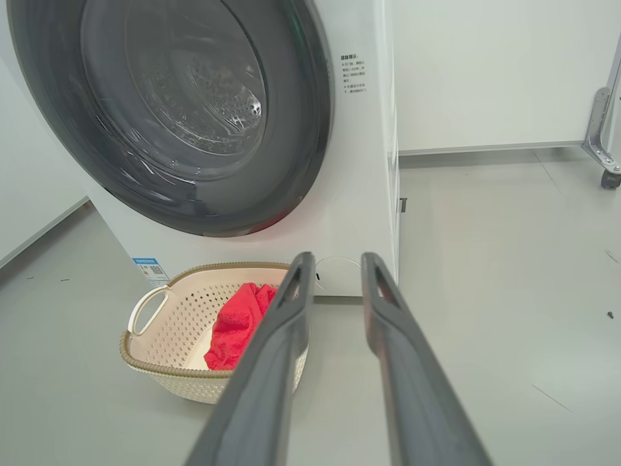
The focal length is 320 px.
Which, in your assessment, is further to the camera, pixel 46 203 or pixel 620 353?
pixel 46 203

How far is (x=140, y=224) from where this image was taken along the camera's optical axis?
0.620 meters

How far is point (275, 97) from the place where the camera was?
1.284 feet

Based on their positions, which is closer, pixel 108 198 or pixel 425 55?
pixel 108 198

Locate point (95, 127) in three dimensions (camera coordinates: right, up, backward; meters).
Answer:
(-0.334, 0.164, -0.501)

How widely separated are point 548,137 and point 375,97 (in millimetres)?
801

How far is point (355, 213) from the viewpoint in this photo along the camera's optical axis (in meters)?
0.495

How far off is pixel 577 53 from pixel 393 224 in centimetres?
70.0

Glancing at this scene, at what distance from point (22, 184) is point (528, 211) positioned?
4.981 feet

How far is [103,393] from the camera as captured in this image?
59.6cm

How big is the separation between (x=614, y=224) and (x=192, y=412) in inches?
37.27

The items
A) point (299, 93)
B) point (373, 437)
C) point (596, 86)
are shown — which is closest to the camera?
point (299, 93)

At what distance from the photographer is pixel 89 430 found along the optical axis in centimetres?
54.1

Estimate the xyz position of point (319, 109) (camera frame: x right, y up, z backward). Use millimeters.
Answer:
(9, 141, -364)

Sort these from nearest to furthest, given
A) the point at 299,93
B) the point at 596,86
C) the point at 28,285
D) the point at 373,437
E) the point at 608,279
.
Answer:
1. the point at 299,93
2. the point at 373,437
3. the point at 608,279
4. the point at 596,86
5. the point at 28,285

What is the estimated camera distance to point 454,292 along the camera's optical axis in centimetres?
61.7

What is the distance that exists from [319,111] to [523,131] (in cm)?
82.5

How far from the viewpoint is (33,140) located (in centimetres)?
108.8

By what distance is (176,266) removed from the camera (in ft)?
2.215

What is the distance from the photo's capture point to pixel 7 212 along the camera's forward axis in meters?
1.004

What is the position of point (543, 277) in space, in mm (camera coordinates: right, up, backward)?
(458, -87, -607)

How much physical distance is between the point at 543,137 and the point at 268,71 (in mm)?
896

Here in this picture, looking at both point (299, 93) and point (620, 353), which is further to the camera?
point (620, 353)
